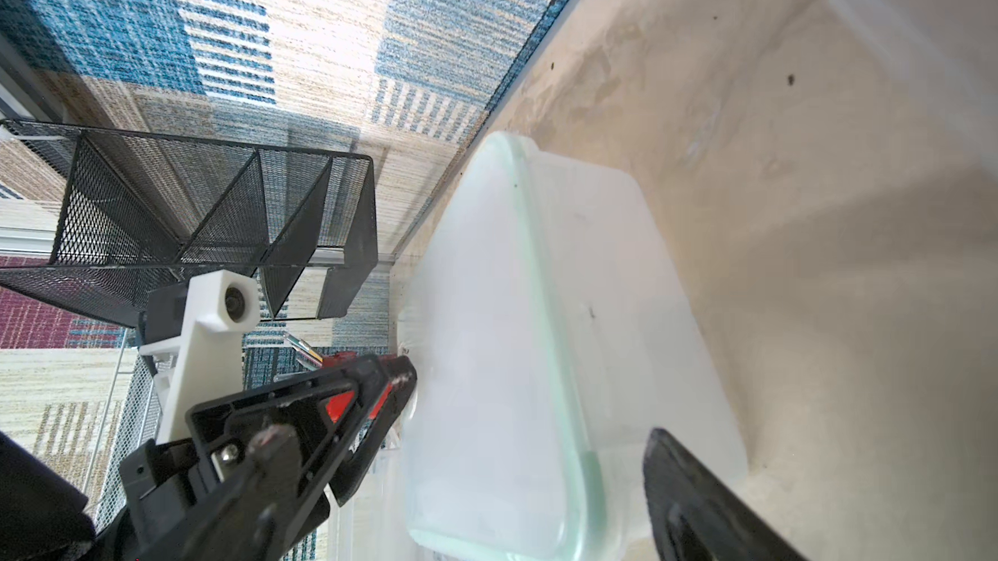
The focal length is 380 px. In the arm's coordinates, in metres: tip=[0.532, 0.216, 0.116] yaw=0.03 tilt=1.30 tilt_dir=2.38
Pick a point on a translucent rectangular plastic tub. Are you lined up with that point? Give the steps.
Translucent rectangular plastic tub: pixel (550, 338)
Spot straight below the gripper: (576, 441)
Error right in the picture ≈ -0.004 m
Error up in the picture ≈ 0.025 m
Picture right, in the arm's axes = (cos(yaw), sin(yaw)) = (cos(0.03), sin(0.03)) = (1.000, 0.030)
Picture up, in the arm's axes = (-sin(yaw), cos(yaw)) = (-0.030, 1.000)
Move = error right × picture right + error up × picture up = -0.004 × (1.000, 0.030) + 0.025 × (-0.030, 1.000) = (-0.005, 0.025) m
Goal = tip + move = (0.532, 0.216) + (-0.005, 0.025) = (0.527, 0.241) m
Length of the move = √((-0.005)² + 0.025²) = 0.025 m
Lined up (within 0.02 m)? 0.025 ≥ 0.02, so no
